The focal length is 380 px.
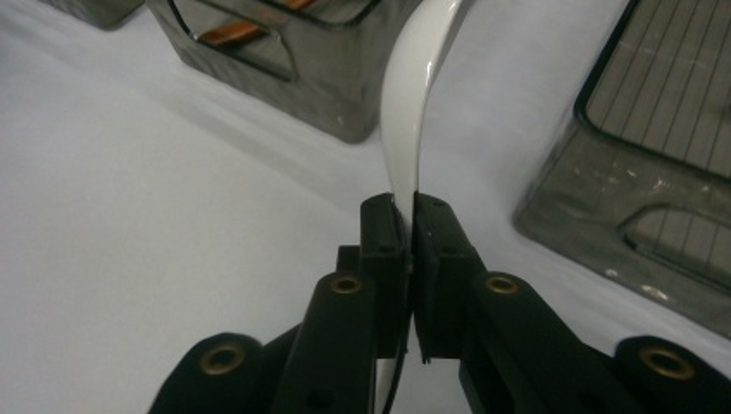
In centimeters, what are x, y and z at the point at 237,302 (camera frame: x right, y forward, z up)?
(-5.9, 17.2, -4.4)

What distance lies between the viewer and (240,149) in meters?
0.215

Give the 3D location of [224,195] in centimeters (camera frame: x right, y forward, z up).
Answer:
(-7.5, 20.1, 0.6)

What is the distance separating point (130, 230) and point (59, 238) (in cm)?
3.8

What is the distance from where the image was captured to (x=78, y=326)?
0.172m

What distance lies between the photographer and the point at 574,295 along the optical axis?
0.538 ft

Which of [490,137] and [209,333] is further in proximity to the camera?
[490,137]

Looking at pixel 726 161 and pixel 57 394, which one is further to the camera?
pixel 726 161

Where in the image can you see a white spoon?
(414, 78)

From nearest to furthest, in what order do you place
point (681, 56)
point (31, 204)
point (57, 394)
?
point (57, 394), point (31, 204), point (681, 56)

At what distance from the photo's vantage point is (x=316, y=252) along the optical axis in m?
0.181

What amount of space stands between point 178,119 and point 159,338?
130 millimetres

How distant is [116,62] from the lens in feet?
0.847

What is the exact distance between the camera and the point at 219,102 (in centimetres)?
23.3

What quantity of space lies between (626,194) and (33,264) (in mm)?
265

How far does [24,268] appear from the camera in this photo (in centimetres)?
18.8

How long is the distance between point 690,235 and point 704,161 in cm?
5.7

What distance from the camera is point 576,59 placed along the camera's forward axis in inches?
9.13
